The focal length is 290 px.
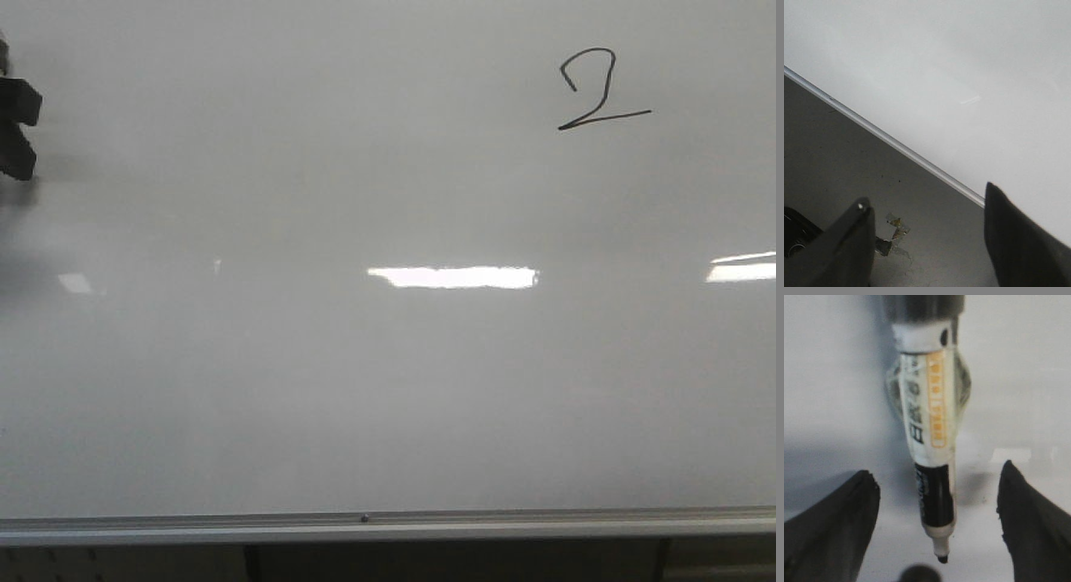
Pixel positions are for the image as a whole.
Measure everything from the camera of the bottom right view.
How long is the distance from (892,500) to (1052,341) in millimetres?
101

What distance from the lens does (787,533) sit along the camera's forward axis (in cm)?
7.8

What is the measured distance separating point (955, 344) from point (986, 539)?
122mm

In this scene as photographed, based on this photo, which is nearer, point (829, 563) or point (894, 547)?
point (829, 563)

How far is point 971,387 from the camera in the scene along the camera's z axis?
114mm

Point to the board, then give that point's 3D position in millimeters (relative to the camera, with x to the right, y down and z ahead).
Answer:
[1059,385], at (53, -21, 115)

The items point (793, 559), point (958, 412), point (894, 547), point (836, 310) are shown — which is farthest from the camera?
point (894, 547)

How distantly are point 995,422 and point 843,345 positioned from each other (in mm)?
67

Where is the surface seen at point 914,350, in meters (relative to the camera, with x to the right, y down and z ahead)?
(-0.003, -0.024, 0.079)

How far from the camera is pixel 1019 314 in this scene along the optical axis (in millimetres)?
100

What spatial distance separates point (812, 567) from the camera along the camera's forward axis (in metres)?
0.077

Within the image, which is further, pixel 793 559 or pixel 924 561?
pixel 924 561

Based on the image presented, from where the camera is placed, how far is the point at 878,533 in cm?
16.1

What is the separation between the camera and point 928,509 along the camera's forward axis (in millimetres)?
104

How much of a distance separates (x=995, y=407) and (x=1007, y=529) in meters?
0.047

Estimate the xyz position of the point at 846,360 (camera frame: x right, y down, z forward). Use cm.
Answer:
(-2.9, -2.8, 10.6)

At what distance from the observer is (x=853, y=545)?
10.4 cm

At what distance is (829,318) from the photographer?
97 mm
